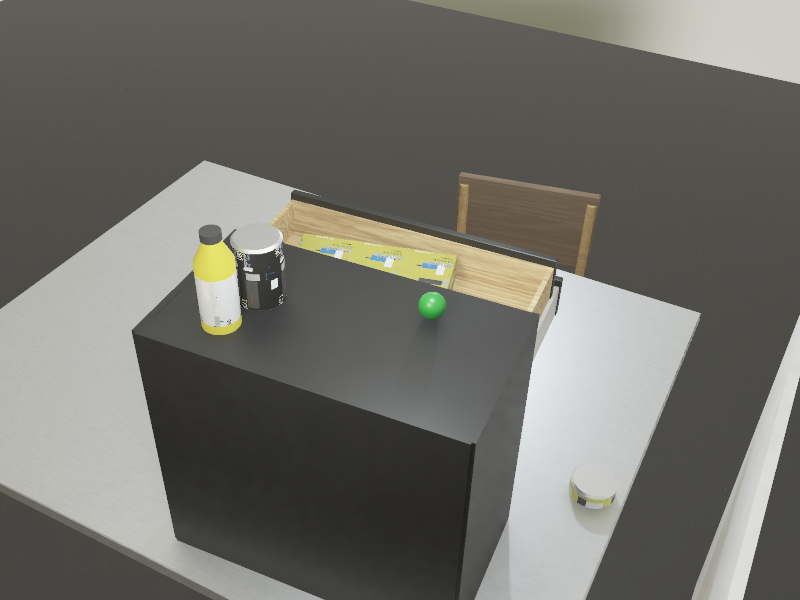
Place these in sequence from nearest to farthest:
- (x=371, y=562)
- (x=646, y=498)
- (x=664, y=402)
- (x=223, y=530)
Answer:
(x=371, y=562) < (x=223, y=530) < (x=664, y=402) < (x=646, y=498)

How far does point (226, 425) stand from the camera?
1.330 meters

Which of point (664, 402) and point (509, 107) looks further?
point (509, 107)

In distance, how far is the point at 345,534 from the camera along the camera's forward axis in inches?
53.91

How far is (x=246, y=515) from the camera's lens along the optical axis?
1450 mm

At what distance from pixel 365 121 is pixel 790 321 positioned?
7.579 feet

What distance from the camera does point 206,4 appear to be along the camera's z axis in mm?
5963

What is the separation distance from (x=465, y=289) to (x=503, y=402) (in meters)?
0.321

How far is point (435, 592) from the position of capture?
136.2 cm

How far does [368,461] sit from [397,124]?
368.5cm

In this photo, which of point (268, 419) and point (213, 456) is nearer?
point (268, 419)

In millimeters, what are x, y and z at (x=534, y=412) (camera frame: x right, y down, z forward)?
(270, 226, 1847)

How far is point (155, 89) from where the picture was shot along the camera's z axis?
5.001 metres

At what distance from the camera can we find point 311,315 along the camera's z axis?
1330 mm

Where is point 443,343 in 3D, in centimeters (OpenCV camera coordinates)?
(6.1, 6.1, 128.9)

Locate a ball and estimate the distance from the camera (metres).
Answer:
(432, 305), 1.303 metres

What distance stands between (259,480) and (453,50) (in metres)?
4.504

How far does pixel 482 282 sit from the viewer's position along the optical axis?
1.545 metres
